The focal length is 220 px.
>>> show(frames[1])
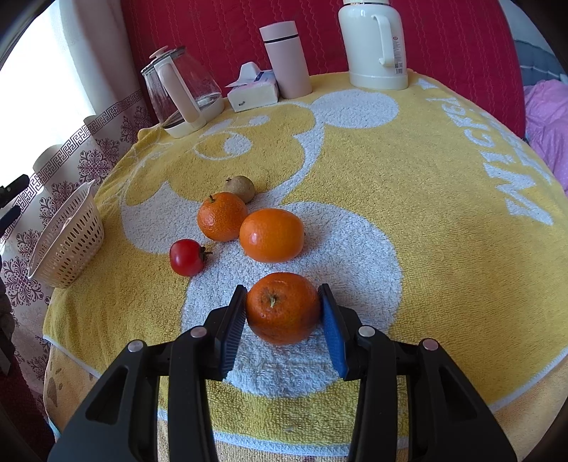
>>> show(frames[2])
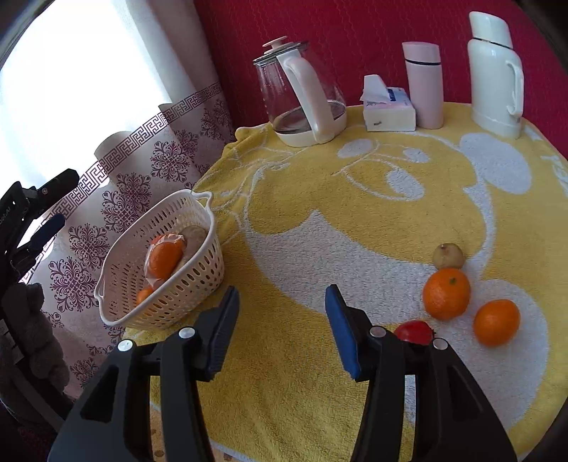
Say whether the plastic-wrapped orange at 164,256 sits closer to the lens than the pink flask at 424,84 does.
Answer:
Yes
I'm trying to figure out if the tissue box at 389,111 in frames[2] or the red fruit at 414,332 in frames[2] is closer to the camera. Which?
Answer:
red fruit
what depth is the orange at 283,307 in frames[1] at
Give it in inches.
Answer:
3.6
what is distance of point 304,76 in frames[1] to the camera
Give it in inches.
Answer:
13.0
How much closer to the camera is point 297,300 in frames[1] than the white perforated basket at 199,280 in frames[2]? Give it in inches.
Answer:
3.4
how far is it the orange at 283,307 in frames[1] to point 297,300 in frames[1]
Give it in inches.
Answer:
0.3
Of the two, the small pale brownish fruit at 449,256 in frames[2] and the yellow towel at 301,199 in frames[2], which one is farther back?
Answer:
yellow towel
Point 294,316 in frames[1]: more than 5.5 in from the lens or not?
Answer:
No
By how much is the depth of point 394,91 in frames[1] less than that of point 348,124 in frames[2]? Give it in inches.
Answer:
3.2
